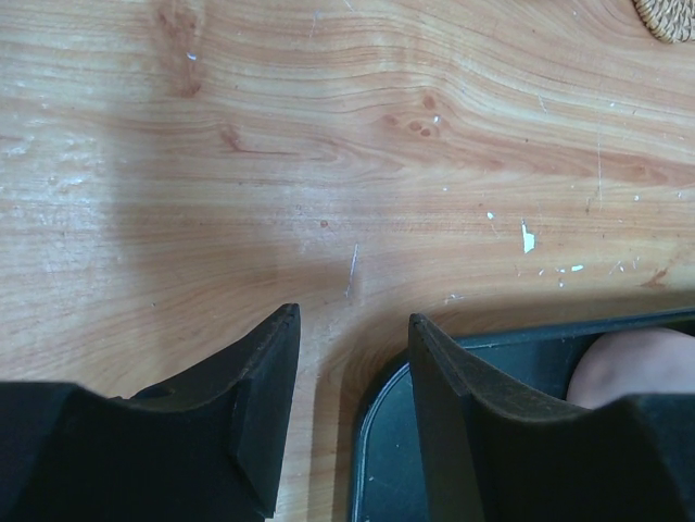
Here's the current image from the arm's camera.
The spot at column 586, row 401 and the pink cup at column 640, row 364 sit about 35 millimetres from each other.
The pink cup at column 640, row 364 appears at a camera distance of 212 millimetres.
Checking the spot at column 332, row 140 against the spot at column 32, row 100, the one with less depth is the spot at column 32, row 100.
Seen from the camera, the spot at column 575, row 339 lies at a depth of 235 millimetres.
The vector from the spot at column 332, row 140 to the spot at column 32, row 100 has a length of 90 millimetres.
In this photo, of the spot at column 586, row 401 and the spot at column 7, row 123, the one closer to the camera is the spot at column 7, row 123.
